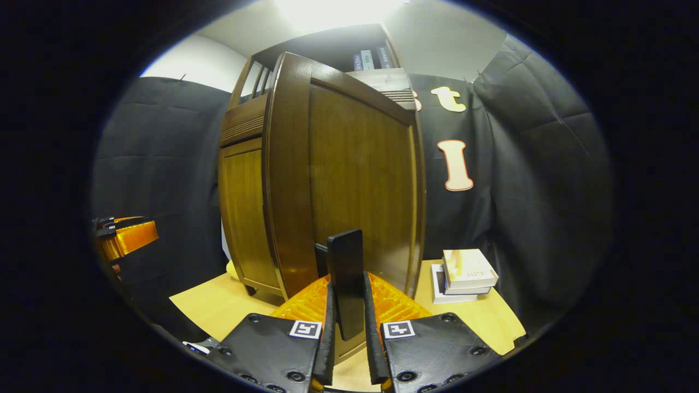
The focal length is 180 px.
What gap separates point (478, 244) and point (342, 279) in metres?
0.978

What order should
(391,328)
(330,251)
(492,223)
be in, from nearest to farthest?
1. (391,328)
2. (330,251)
3. (492,223)

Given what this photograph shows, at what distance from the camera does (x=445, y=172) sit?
837mm

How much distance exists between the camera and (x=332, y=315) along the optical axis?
0.081 meters

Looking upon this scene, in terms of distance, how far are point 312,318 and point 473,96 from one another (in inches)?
53.09

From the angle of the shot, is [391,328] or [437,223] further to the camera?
[437,223]

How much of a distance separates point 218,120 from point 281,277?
1424mm

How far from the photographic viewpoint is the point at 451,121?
0.815m

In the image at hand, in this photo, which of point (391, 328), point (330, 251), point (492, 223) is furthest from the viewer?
point (492, 223)

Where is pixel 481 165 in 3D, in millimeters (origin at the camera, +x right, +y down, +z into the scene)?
(728, -222, 760)

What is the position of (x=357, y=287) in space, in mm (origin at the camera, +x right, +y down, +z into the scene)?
(6, 79, 124)

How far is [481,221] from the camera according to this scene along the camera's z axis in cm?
74.6

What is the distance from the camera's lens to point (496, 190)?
68.0cm

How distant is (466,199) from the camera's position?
31.74 inches

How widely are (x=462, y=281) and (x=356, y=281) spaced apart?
36.7 cm

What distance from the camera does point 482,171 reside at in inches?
29.86

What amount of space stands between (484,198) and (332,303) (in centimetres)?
99.4

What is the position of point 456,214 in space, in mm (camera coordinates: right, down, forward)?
(574, 83, 826)

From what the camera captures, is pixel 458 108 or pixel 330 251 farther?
pixel 458 108

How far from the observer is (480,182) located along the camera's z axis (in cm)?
76.8

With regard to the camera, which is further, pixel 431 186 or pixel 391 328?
pixel 431 186

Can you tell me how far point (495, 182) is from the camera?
2.259 feet

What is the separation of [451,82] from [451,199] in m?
0.957
